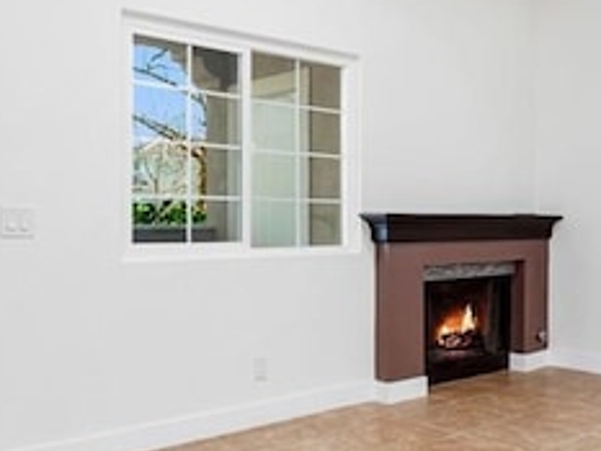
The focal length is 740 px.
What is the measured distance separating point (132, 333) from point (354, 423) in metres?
1.30

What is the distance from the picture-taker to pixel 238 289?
4095mm

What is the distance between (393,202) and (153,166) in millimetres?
1578

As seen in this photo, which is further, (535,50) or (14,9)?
(535,50)

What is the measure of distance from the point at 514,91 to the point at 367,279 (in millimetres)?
2057

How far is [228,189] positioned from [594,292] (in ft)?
9.41

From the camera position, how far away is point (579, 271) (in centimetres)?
534

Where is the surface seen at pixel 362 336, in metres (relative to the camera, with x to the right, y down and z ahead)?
(0.41, 0.69, 4.58)

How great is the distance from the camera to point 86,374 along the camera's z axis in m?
3.61

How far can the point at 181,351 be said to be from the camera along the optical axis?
3.88m

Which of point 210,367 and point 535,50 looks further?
point 535,50

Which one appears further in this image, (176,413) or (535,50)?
(535,50)

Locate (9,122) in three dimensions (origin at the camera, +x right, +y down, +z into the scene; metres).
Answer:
(-1.23, -0.45, 3.45)

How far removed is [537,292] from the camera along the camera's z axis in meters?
5.43

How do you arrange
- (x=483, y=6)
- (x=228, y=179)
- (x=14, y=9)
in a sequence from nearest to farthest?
(x=14, y=9), (x=228, y=179), (x=483, y=6)

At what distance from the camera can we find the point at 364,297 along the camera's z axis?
181 inches

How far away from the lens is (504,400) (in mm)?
4503

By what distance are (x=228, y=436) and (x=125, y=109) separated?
68.8 inches

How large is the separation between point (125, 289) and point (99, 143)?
712 millimetres

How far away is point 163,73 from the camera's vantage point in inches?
157

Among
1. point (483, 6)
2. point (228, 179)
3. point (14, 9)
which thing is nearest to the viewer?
point (14, 9)

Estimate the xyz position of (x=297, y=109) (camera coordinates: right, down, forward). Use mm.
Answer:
(13, -698, 4493)

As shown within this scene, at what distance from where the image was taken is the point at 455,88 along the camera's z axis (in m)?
5.11
